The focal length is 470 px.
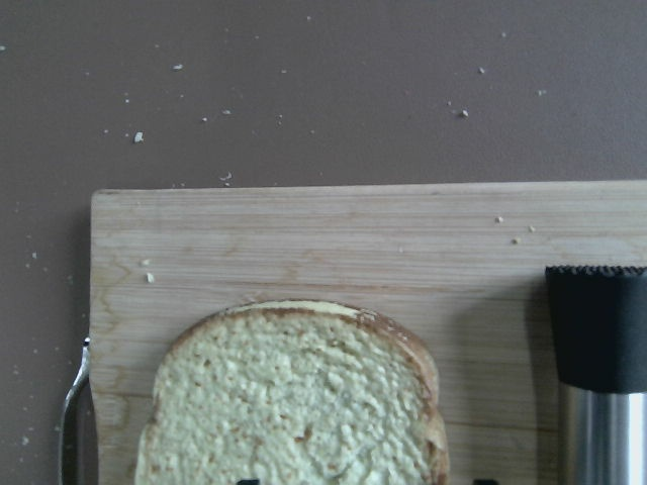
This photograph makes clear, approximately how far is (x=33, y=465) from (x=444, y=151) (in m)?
0.239

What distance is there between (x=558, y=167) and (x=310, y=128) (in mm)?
100

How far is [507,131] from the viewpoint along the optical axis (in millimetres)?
185

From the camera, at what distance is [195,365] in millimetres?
170

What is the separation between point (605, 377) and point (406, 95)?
12.5cm

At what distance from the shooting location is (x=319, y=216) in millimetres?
182

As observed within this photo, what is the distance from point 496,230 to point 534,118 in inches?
1.96

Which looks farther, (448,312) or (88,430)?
(88,430)

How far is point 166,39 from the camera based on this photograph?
0.215m

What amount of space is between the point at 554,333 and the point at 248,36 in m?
0.172

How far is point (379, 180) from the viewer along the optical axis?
0.194m

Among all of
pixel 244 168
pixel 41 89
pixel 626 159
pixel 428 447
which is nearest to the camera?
pixel 428 447

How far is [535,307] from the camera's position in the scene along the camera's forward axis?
167mm

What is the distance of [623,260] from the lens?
16.3 centimetres

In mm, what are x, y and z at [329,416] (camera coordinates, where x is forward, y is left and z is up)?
(161, -1, -61)

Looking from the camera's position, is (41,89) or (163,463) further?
(41,89)

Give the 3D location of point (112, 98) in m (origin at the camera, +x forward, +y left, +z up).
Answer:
(0.220, 0.100, 0.067)

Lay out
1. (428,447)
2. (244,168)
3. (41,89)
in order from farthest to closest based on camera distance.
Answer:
(41,89), (244,168), (428,447)

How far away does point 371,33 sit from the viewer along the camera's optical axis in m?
0.197

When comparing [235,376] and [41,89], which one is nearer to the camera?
[235,376]

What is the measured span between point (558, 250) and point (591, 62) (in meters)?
0.076

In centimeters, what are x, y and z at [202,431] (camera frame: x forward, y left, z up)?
(16.9, 4.4, -6.9)

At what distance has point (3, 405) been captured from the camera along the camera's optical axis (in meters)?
0.228
